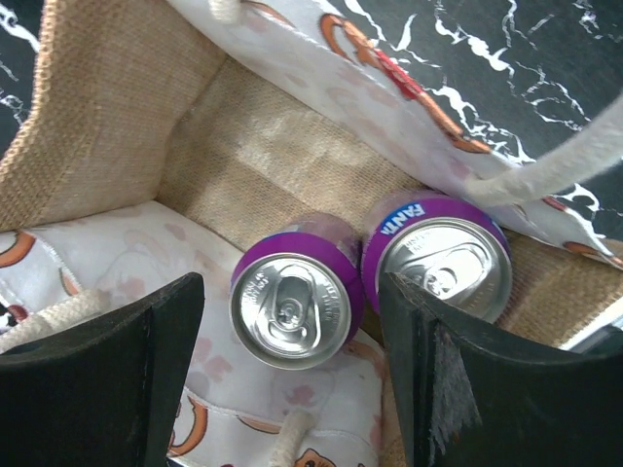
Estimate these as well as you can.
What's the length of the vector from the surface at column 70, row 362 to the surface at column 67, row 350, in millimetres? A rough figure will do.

10

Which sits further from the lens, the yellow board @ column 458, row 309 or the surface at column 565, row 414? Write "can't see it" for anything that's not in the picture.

can't see it

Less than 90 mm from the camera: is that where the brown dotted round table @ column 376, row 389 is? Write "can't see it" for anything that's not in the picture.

can't see it

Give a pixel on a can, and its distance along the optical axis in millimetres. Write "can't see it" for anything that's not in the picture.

column 290, row 321, 162 mm

